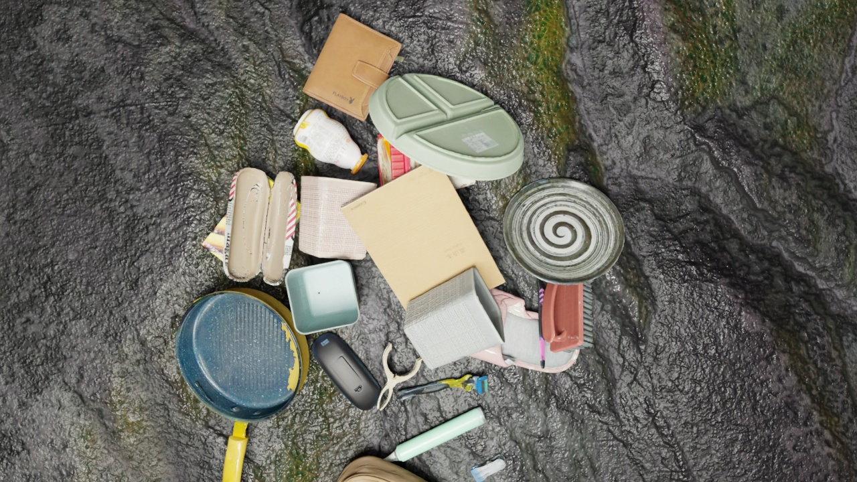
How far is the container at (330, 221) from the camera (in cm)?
88.3
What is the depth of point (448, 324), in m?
0.80
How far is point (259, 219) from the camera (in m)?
0.82
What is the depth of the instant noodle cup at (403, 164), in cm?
89.3
